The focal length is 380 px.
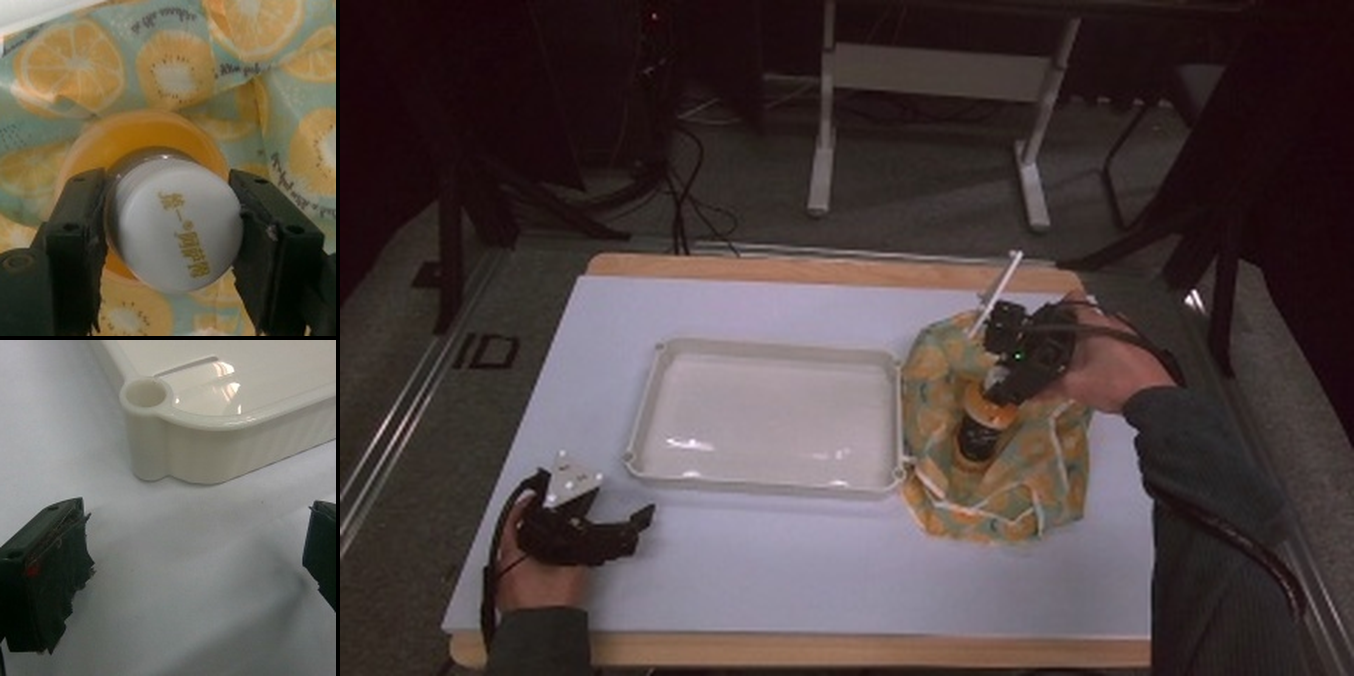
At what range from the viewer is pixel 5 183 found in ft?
0.722

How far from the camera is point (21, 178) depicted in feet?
0.737

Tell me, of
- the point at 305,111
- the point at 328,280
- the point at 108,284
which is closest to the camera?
the point at 328,280

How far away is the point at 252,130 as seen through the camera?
0.248 metres

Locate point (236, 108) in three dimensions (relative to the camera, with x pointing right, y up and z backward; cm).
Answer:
(4.1, 3.6, -23.9)

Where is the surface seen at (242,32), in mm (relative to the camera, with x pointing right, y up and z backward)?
(36, 67, -198)

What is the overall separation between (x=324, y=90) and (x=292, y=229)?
0.157 meters

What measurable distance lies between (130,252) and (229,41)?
0.142m

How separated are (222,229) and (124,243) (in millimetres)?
23

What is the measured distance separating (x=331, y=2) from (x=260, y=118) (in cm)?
6.7

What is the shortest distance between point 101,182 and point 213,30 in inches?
4.78

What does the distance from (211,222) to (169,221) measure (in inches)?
0.40

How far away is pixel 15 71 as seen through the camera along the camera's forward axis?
157mm

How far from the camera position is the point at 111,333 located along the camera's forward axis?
0.185m

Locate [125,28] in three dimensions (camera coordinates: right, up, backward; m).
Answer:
(-0.020, 0.064, -0.179)

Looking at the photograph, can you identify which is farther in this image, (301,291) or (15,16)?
(15,16)

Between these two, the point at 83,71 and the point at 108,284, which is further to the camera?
the point at 108,284

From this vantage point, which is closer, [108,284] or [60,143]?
[108,284]

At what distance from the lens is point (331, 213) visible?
206 mm

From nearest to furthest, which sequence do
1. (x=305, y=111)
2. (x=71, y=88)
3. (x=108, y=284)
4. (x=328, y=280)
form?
1. (x=328, y=280)
2. (x=71, y=88)
3. (x=108, y=284)
4. (x=305, y=111)

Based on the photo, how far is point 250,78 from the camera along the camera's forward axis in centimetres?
20.5

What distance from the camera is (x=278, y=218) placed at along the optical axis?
0.271ft

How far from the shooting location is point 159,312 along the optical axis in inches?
7.34
